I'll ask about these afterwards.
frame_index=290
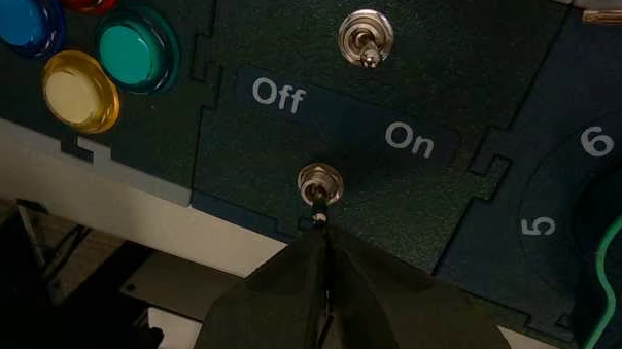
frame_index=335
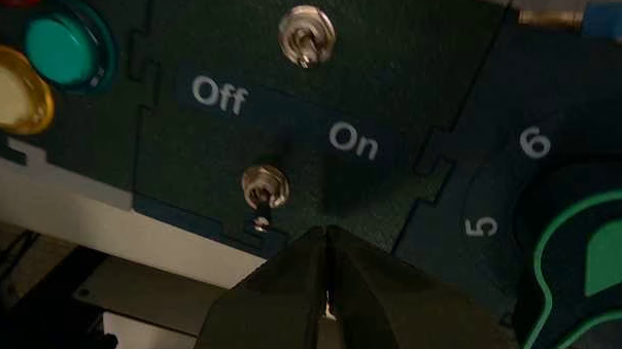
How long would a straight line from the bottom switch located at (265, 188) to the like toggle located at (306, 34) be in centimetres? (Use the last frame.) 5.2
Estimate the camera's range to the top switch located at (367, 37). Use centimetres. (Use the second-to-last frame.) 12.7
